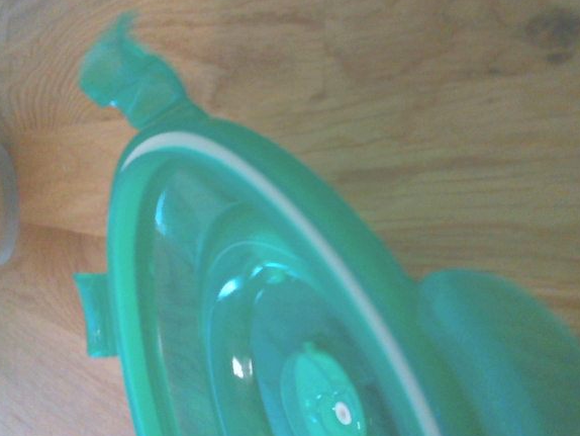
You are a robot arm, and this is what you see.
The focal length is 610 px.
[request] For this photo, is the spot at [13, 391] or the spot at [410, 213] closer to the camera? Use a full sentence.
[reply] Comparing the spot at [13, 391] and the spot at [410, 213], the smaller distance from the camera belongs to the spot at [410, 213].
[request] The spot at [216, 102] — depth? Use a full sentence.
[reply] The depth of the spot at [216, 102] is 20.3 centimetres.
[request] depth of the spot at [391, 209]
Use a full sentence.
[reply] From the lens, the spot at [391, 209] is about 15.3 centimetres away.
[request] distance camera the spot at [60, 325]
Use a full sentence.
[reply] The camera depth at the spot at [60, 325] is 30.4 centimetres.
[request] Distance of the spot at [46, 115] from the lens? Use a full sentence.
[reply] The spot at [46, 115] appears at a camera distance of 30.3 centimetres.
